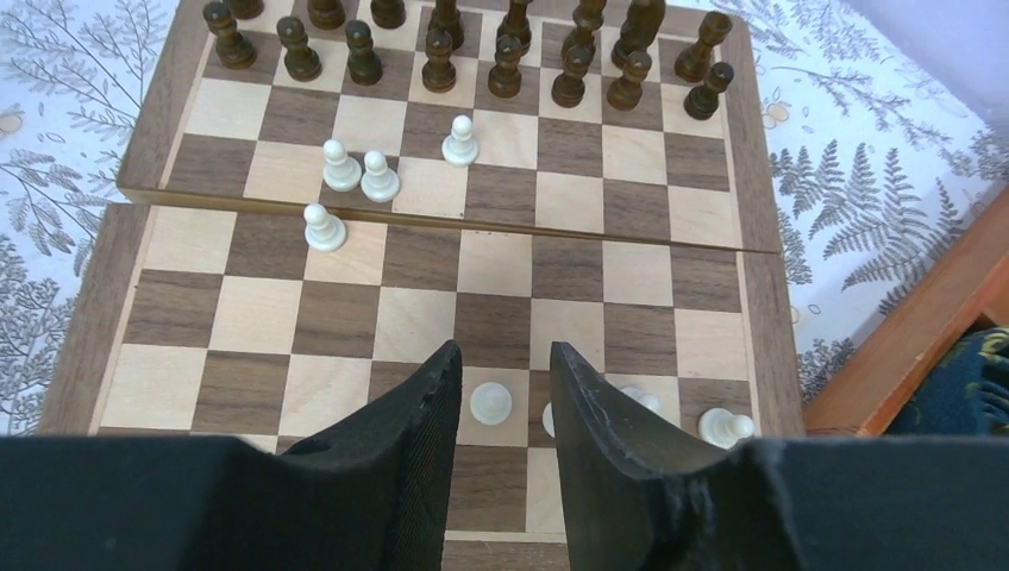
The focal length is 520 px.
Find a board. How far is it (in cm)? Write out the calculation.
Location: (646, 175)
Endpoints: (152, 83), (762, 132)
Apparent span = √((762 - 152)² + (132 - 83)²) = 612 px
Real span ≈ 28.6 cm
Distance from the camera = focal length · real span / apparent span = 520 · 28.6 / 612 = 24.3 cm
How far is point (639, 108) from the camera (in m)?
0.251
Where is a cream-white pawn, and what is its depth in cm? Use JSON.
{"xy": [324, 226], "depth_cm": 19.4}
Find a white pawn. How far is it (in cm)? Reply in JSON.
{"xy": [461, 149], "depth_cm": 22.2}
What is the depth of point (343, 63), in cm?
24.0
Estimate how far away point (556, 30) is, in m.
0.262
